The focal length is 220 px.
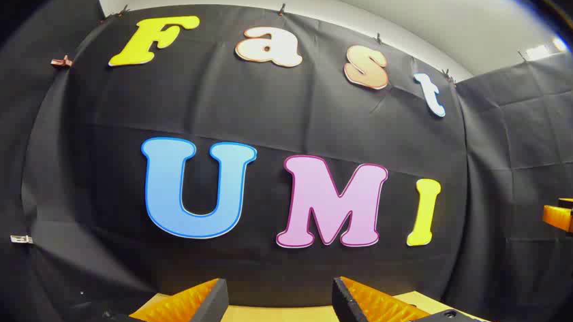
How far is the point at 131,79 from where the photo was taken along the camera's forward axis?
56.7 centimetres

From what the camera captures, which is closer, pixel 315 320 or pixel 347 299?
pixel 347 299

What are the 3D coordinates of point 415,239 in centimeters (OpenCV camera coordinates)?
(51.2, 33.7, 69.7)

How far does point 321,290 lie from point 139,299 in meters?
0.692

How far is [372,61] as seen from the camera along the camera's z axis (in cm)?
78.9

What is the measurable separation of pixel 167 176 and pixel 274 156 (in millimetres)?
316

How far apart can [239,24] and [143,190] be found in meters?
0.774

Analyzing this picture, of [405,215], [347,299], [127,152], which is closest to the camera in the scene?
[347,299]

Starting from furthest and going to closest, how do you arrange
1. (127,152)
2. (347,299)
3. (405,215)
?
(405,215)
(127,152)
(347,299)

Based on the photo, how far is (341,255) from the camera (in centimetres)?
63.6

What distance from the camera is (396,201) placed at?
2.278 ft

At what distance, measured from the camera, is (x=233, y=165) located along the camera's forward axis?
592 mm

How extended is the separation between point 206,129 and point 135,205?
34.1 cm

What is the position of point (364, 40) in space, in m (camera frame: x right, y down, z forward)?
(0.353, -0.636, 0.812)

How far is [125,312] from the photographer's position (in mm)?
454

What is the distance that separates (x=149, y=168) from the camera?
1.776ft

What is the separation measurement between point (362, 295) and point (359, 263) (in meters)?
0.660

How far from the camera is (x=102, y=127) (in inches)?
20.62

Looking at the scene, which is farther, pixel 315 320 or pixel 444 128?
pixel 444 128

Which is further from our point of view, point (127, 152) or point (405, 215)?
point (405, 215)

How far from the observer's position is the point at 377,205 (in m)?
0.666

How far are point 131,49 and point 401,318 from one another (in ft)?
3.320

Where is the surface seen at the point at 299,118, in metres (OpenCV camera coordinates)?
(0.040, -0.149, 0.661)
